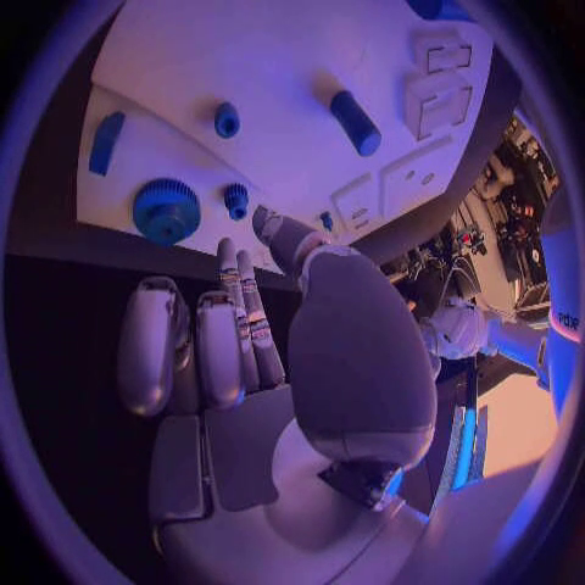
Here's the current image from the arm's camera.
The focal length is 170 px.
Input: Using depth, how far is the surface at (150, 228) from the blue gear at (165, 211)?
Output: 0.8 inches
